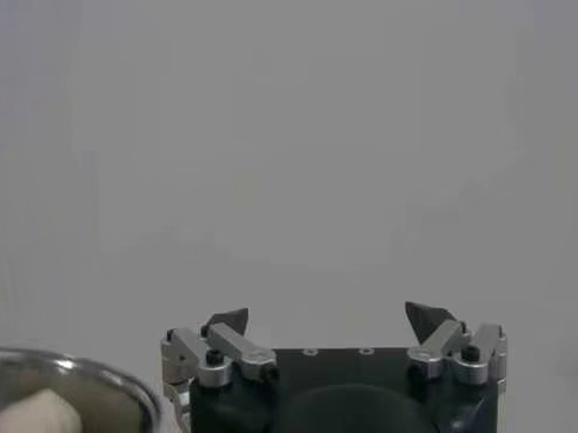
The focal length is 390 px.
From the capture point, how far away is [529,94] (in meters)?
0.50

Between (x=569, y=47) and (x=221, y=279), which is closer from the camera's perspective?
(x=569, y=47)

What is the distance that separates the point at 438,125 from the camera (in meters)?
0.54

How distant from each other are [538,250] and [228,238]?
1.500 ft

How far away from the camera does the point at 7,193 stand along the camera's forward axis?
2.778ft

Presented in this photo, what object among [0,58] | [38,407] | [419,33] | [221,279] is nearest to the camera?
[38,407]

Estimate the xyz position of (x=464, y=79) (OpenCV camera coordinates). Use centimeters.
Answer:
(24.8, -19.4, 53.5)

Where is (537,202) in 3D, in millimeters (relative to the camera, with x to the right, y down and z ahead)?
(320, -17, 479)

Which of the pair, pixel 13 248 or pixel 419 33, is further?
pixel 13 248

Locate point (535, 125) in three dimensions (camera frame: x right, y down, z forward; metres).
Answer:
(0.325, -0.121, 0.493)

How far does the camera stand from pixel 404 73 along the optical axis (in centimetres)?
57.8

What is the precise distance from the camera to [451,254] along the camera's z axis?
1.653 ft

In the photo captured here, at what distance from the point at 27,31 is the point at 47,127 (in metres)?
0.24

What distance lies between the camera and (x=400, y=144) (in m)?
0.56

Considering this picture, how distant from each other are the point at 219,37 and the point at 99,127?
0.31 m

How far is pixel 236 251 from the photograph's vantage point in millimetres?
650

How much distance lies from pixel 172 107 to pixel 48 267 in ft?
1.28

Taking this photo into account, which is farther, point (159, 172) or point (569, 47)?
point (159, 172)

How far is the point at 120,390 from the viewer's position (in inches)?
15.55

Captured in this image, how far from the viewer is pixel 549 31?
497 mm

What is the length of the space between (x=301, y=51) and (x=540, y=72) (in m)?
0.36

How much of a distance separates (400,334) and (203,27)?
64.9cm

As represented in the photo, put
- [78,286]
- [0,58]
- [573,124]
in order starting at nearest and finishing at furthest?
1. [573,124]
2. [78,286]
3. [0,58]
